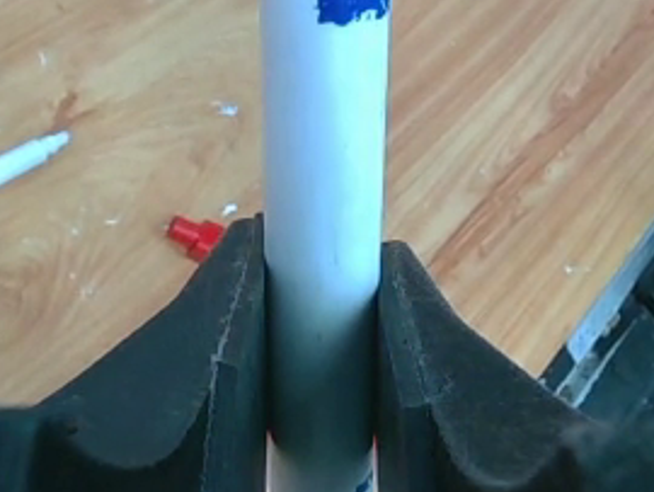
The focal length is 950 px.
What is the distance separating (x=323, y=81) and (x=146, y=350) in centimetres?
3.4

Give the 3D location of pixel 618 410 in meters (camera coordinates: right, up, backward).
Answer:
(0.128, -0.071, -0.424)

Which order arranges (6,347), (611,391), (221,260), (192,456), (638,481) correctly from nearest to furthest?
(638,481)
(192,456)
(221,260)
(6,347)
(611,391)

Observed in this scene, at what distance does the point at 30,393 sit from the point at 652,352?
0.914ft

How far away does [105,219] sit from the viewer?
0.34 m

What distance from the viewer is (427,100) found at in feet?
1.41

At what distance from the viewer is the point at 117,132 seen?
35.5 cm

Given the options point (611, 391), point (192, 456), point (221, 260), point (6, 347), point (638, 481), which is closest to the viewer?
point (638, 481)

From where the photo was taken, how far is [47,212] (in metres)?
0.33

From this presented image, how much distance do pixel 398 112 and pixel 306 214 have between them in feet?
1.03

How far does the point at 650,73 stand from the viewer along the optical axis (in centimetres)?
51.0

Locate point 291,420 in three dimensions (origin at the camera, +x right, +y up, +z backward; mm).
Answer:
(-5, -22, -125)

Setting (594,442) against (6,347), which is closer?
(594,442)

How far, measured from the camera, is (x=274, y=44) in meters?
0.10

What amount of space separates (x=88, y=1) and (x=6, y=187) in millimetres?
87

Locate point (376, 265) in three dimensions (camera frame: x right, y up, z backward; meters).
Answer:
(0.006, -0.002, -0.120)

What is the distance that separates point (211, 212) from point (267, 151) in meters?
0.26

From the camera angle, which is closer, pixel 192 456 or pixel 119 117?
pixel 192 456

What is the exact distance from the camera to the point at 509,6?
476mm

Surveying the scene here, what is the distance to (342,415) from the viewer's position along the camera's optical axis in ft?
0.41

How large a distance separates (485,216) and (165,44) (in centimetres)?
15.9

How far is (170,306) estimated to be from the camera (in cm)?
11.0

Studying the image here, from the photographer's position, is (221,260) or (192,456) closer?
(192,456)
